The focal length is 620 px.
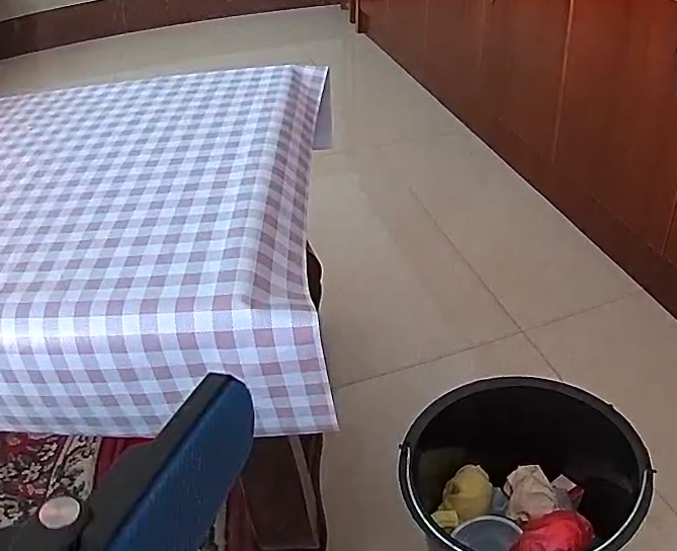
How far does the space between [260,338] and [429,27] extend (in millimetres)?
1608

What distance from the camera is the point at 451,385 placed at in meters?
0.97

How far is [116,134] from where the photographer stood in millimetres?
717

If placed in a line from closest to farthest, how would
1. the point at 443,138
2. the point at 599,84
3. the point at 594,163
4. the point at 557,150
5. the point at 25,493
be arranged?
the point at 25,493
the point at 599,84
the point at 594,163
the point at 557,150
the point at 443,138

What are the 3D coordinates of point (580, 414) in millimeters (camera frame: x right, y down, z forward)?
(255, 157, 630)

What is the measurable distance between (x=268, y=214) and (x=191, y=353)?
15.7 cm

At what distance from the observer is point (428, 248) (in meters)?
1.27

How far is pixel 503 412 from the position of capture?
0.67m

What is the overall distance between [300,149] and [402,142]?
3.318ft

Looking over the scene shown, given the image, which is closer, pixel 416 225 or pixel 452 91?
pixel 416 225

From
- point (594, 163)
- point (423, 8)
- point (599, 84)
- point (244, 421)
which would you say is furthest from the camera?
point (423, 8)

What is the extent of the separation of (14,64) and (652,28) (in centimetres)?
280.0

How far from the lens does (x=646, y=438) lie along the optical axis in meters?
0.83

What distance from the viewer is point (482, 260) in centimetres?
122.1

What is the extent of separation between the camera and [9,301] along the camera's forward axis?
1.548ft

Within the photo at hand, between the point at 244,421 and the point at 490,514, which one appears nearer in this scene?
the point at 244,421

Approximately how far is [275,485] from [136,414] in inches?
7.19

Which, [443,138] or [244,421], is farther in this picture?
[443,138]

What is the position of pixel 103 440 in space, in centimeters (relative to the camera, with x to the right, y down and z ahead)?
(-32.3, 22.0, 77.4)

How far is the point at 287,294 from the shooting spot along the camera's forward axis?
19.32 inches

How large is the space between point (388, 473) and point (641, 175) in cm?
67.9

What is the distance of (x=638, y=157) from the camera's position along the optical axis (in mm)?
1009

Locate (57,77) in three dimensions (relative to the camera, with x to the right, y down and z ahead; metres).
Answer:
(-1.243, -0.767, 2.366)
